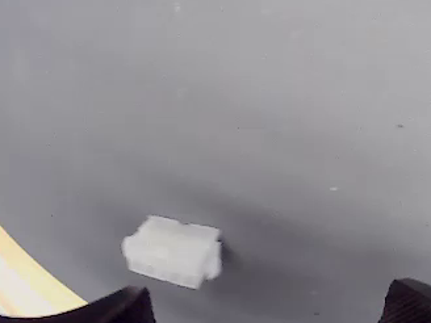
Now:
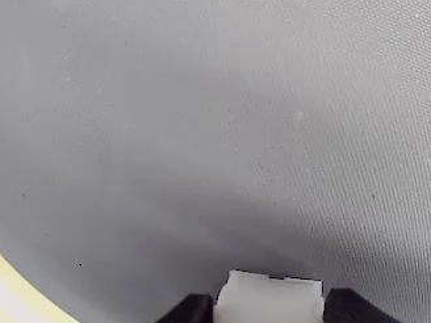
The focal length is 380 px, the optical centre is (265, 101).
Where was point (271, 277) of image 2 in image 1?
[180, 222]
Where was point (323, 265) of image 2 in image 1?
[211, 214]
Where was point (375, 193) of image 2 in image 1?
[242, 153]
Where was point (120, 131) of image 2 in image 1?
[77, 107]
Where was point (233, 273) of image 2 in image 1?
[151, 217]
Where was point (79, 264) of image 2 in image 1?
[51, 215]
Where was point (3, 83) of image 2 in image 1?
[6, 77]
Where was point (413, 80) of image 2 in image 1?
[265, 63]
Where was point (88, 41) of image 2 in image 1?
[60, 46]
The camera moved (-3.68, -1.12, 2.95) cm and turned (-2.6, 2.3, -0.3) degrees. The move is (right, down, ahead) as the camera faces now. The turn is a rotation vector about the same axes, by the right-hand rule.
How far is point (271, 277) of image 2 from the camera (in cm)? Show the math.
Match in image 1: (180, 222)
Lens distortion: too large to triangulate
Estimated depth ~ 8.7 cm
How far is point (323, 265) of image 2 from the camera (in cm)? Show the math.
Match in image 1: (211, 214)
Lens distortion: too large to triangulate
Estimated depth ~ 8.5 cm
